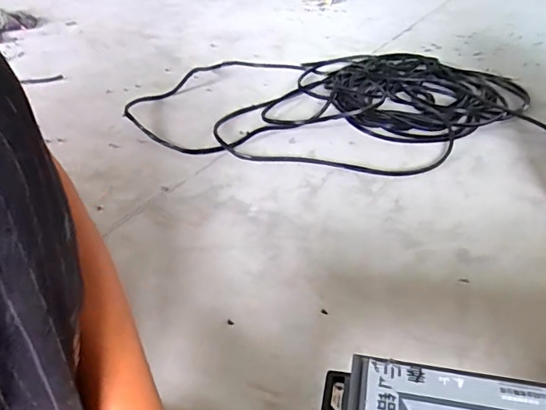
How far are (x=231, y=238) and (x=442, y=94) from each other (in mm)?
674

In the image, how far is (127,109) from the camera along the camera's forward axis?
43.40 inches

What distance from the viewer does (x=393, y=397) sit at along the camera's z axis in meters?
0.362

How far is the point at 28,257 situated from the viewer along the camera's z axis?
0.584 ft

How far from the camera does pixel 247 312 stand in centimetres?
64.4

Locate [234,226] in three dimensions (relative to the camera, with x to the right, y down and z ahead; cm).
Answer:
(-6.4, 3.8, 80.5)

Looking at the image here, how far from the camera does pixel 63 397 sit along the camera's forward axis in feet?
0.792

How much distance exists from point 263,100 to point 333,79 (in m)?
0.186

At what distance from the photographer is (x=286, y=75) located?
128.6 centimetres

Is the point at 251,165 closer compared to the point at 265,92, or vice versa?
the point at 251,165

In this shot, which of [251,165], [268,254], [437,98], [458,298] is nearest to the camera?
[458,298]

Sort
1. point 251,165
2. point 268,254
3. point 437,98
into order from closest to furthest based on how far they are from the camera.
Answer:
point 268,254 → point 251,165 → point 437,98

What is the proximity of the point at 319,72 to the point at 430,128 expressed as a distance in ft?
1.321

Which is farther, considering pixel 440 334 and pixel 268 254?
pixel 268 254

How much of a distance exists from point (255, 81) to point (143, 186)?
50.6 centimetres

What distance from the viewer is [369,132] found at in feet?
3.424

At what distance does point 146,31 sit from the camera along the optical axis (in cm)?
165.9

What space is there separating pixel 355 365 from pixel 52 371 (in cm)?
25.5

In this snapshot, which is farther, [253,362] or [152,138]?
[152,138]

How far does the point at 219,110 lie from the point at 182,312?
2.016ft

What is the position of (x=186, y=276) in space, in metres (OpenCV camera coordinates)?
(-0.126, 0.106, 0.699)

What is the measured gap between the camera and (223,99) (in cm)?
118.4

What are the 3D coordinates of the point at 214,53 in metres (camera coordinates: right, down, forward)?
(-0.178, -0.469, 1.529)
